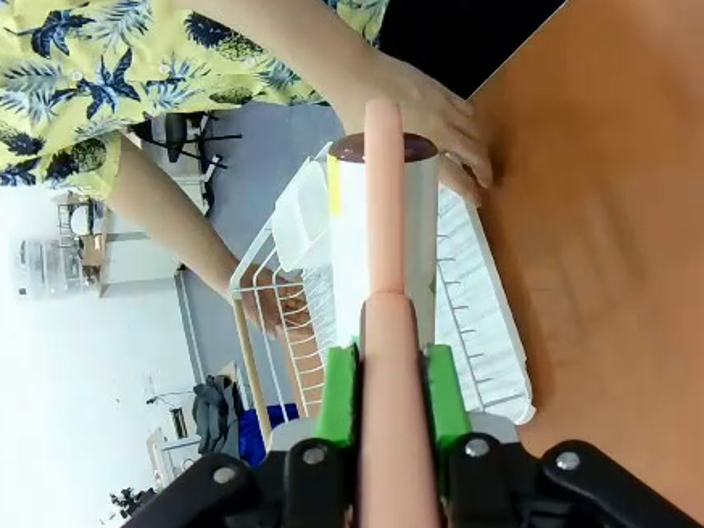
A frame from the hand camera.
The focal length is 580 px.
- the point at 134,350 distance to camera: 5.61 m
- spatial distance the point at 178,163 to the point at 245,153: 0.73 m
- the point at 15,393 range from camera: 4.80 m
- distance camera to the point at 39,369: 5.00 m
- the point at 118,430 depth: 5.21 m
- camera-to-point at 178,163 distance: 4.54 m
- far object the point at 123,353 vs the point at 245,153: the point at 123,353
